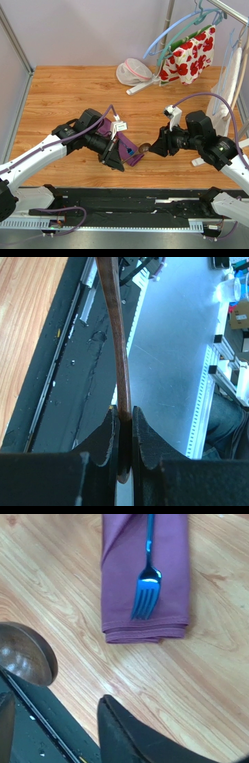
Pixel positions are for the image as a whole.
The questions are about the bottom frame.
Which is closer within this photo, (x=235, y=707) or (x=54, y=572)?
(x=235, y=707)

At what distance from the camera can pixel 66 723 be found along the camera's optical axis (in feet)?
1.21

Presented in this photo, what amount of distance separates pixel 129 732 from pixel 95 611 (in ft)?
0.93

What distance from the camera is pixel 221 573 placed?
1.110ft

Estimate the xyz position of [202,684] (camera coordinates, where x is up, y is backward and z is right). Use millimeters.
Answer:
(-44, -331, 72)

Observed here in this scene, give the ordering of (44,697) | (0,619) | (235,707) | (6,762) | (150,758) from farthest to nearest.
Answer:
(0,619) → (44,697) → (235,707) → (6,762) → (150,758)

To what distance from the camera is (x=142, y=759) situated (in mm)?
74

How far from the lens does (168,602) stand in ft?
1.08

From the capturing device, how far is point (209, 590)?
1.115 feet

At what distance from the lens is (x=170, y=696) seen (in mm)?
338

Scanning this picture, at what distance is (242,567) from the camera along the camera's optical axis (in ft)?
1.10

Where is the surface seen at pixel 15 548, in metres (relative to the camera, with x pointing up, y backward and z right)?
(0.118, -0.415, -0.141)

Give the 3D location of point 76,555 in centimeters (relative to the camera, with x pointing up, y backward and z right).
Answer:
(9.7, -38.7, -5.8)

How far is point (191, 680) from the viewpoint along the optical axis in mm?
334

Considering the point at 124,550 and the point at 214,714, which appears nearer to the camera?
the point at 214,714

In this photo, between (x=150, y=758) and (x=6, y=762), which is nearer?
(x=150, y=758)

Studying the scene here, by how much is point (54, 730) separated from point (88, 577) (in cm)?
18.2

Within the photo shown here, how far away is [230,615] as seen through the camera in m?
0.33

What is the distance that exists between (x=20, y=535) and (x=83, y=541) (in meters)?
0.09

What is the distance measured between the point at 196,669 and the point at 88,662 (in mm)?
113

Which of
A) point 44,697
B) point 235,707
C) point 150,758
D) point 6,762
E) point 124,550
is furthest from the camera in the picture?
point 44,697

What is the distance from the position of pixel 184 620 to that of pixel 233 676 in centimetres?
6.8
